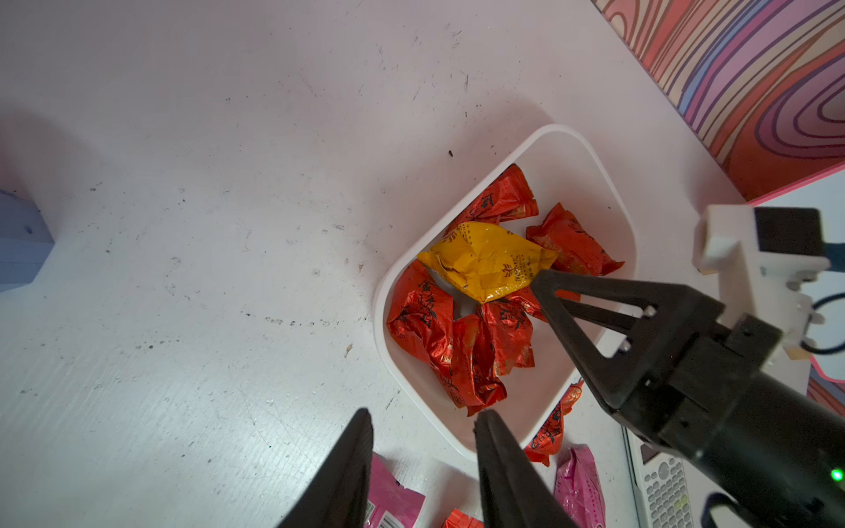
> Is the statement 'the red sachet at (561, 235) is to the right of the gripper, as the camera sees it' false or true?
true
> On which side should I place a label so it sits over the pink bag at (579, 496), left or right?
right
